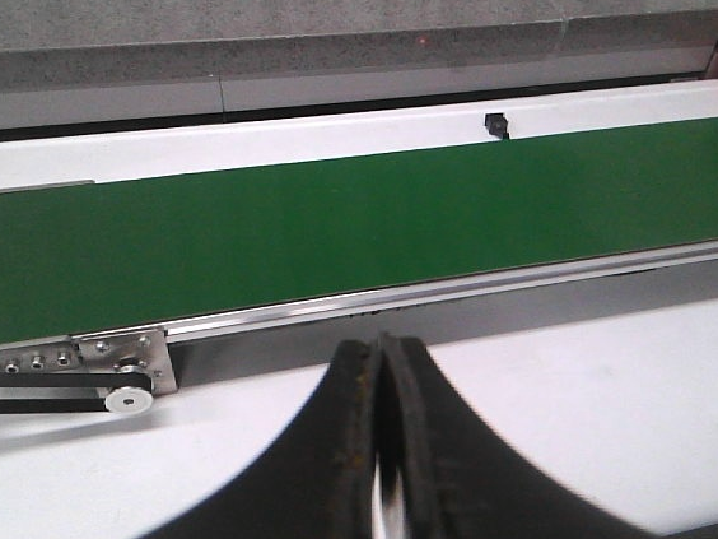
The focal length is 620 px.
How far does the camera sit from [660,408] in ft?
1.421

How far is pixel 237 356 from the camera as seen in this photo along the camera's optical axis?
1.511 ft

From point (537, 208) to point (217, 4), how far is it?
41.3 cm

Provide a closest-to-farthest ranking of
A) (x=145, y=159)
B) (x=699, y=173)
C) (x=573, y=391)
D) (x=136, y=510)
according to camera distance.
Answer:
(x=136, y=510), (x=573, y=391), (x=699, y=173), (x=145, y=159)

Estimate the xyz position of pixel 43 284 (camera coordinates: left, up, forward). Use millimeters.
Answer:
(205, -9, 416)

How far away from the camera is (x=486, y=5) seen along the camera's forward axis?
67.3 centimetres

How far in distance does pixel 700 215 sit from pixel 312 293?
30.1 centimetres

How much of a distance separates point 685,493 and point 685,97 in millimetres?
511

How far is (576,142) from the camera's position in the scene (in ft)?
1.758

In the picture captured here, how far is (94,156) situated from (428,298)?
390 millimetres

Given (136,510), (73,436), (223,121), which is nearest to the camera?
(136,510)

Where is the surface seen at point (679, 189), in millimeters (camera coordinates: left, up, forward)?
(-255, 64, 491)

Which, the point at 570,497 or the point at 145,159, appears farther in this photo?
the point at 145,159

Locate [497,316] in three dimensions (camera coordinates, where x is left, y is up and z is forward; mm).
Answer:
(-108, -37, 489)

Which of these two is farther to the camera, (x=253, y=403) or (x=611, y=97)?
(x=611, y=97)

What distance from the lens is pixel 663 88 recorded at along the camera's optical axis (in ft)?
2.421

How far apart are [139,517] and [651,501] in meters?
0.307

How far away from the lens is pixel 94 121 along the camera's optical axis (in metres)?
0.651

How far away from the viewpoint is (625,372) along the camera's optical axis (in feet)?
1.486

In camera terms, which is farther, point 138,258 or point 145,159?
point 145,159

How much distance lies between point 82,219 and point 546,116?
0.490 metres

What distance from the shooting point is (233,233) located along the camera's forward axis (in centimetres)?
45.3

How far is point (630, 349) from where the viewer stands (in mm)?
468
